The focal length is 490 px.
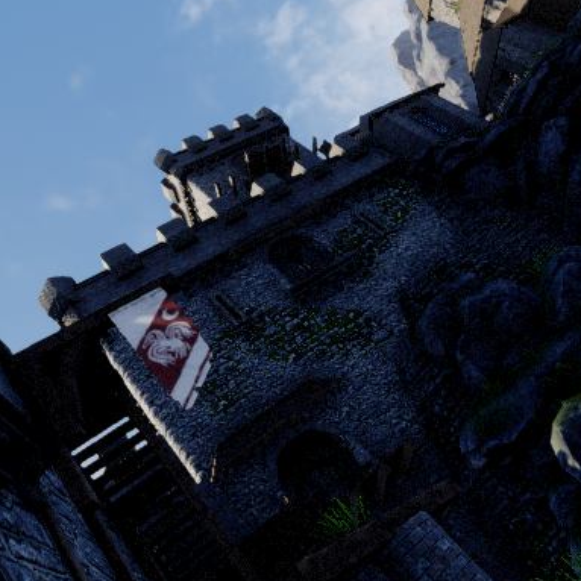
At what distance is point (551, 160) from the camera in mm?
24557

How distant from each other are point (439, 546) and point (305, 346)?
1448 cm

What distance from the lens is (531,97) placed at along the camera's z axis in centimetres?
2684

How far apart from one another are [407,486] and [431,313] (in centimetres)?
686

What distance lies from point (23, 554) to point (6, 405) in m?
2.30

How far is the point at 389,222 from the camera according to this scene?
88.0ft

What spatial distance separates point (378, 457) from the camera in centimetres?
1782

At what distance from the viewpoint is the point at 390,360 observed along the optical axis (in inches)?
816

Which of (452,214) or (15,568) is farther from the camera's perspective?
(452,214)

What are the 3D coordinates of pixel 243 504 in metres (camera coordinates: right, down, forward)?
(-1.59, 7.69, 17.30)

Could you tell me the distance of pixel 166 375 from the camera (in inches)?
345

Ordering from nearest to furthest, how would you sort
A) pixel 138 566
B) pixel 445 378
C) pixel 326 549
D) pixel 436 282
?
pixel 326 549 < pixel 138 566 < pixel 445 378 < pixel 436 282

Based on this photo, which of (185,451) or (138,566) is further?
(185,451)

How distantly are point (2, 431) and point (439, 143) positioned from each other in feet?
95.4

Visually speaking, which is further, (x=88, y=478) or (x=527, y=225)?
(x=527, y=225)

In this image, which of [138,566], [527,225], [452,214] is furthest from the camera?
[452,214]

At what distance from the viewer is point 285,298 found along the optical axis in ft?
77.9

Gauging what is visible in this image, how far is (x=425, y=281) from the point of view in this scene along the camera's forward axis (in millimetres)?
23094

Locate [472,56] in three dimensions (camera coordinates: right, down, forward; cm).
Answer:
(1716, -2164, 4477)

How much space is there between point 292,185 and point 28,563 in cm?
2506

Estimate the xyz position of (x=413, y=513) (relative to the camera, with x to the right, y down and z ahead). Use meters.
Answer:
(2.21, 3.99, 8.18)

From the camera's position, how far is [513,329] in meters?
16.3

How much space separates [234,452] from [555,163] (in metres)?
21.5
